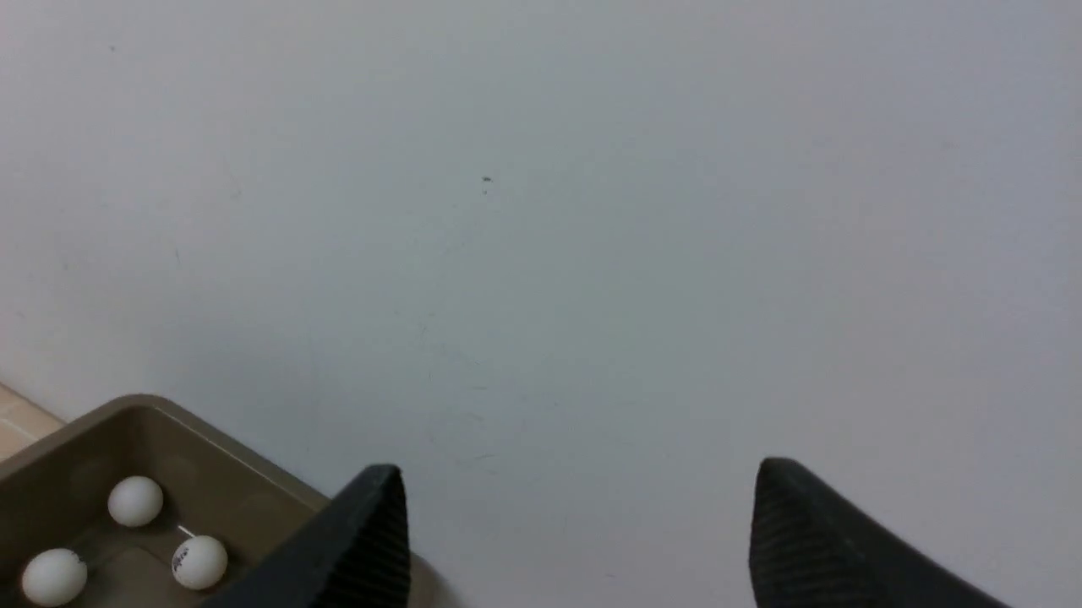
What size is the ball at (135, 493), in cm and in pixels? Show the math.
Actual size ≈ 3.9 cm
Opposite edges: (135, 476), (135, 526)
Apparent size = 526 - 476 = 50 px
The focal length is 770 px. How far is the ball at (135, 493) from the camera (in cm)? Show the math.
Distance = focal length * actual size / apparent size = 770 * 3.9 / 50 = 60.1 cm
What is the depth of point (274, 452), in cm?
62.0
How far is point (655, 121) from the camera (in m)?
0.397
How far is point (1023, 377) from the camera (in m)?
0.392
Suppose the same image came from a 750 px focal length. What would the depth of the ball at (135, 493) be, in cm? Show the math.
Distance = focal length * actual size / apparent size = 750 * 3.9 / 50 = 58.5 cm
